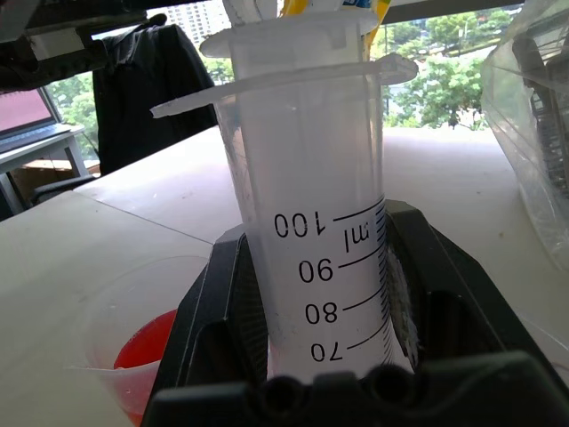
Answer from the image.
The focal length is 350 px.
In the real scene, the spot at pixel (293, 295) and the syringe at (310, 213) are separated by 2.0 cm, point to point.
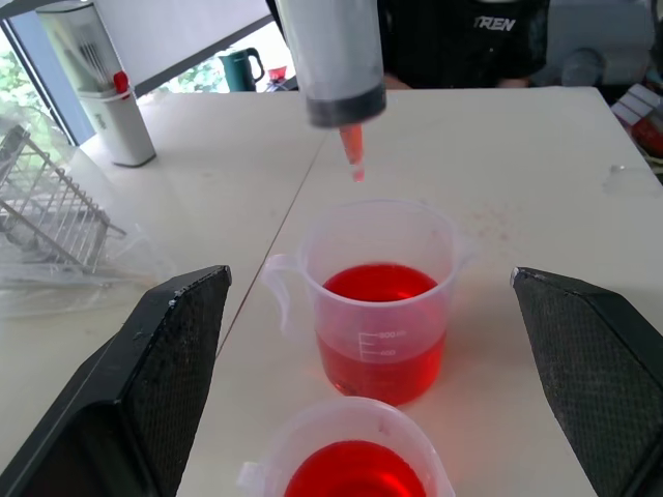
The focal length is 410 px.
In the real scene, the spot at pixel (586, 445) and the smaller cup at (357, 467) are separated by 15.4 cm, point to point.
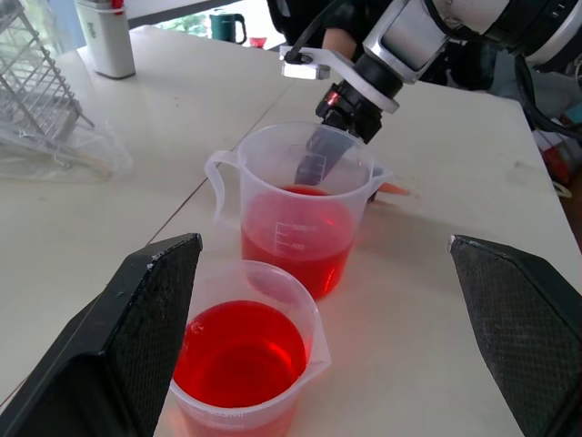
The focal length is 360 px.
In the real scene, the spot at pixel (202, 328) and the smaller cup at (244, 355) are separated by 3.4 cm, point to point.
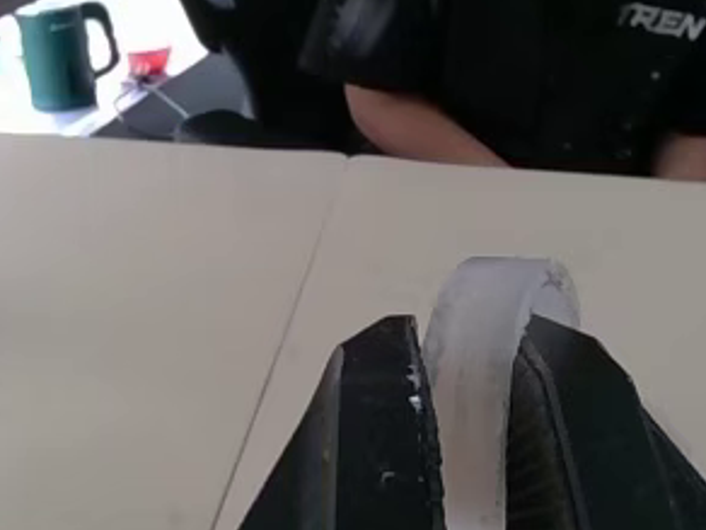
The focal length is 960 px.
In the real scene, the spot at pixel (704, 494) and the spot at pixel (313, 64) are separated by 91.8 cm, point to point.
